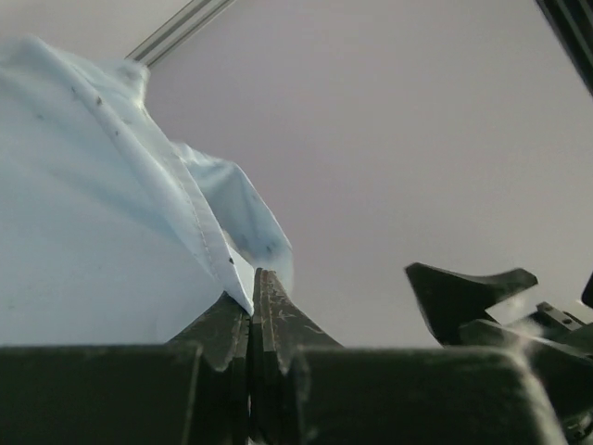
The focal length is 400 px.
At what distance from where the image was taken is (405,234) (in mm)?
686

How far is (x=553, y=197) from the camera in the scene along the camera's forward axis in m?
0.644

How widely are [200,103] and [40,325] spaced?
0.493m

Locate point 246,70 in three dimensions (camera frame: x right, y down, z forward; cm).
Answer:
(-8.4, -24.9, 65.3)

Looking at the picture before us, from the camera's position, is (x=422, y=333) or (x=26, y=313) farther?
(x=422, y=333)

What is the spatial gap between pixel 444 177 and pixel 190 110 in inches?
17.24

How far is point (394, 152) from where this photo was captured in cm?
65.7

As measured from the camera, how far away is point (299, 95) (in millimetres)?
653

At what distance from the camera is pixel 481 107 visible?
62.6 cm

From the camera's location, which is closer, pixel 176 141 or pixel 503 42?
pixel 503 42

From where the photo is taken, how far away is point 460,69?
2.025 feet

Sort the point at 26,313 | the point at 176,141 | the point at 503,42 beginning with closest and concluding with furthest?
1. the point at 26,313
2. the point at 503,42
3. the point at 176,141

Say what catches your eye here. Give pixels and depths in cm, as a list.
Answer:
- wall [424,139]: 64.6 cm

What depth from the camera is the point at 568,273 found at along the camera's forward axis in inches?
26.20

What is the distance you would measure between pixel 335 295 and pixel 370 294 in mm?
60

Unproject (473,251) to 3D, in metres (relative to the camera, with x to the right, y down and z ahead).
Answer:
(0.288, 0.048, 0.676)

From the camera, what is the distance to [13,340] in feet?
0.868

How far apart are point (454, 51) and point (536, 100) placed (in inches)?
5.59
